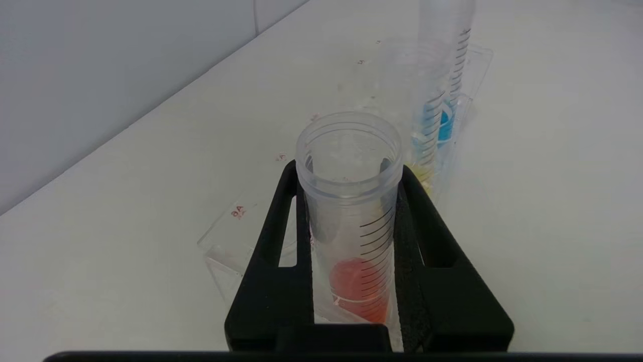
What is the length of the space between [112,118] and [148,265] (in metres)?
0.139

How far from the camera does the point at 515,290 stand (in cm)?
19.8

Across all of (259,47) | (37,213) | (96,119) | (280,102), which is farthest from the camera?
(259,47)

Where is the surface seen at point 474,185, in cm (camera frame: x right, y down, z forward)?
(12.4, 0.5, 25.5)

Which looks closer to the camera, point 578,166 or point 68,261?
point 68,261

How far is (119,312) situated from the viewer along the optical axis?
18.3cm

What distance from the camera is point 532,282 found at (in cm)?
20.2

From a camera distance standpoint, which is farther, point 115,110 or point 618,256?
point 115,110

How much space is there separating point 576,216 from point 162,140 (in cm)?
33.4

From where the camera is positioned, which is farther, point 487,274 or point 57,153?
point 57,153

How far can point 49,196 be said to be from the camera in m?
0.235

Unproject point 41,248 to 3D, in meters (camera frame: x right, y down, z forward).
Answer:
(-0.179, 0.045, 0.207)

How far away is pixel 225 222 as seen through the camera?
0.225 metres

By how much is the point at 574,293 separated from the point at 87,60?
36.3cm

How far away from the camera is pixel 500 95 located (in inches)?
13.44

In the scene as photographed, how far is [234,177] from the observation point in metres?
0.255

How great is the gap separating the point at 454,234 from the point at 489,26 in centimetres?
37.9

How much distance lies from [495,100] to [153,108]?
0.342m

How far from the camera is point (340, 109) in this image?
0.317m

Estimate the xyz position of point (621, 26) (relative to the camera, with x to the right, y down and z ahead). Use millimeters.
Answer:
(435, -218, 462)

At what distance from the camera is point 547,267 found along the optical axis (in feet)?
0.686

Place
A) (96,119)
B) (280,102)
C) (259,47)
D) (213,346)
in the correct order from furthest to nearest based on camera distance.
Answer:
(259,47) > (280,102) > (96,119) > (213,346)

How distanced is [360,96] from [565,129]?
19.8cm
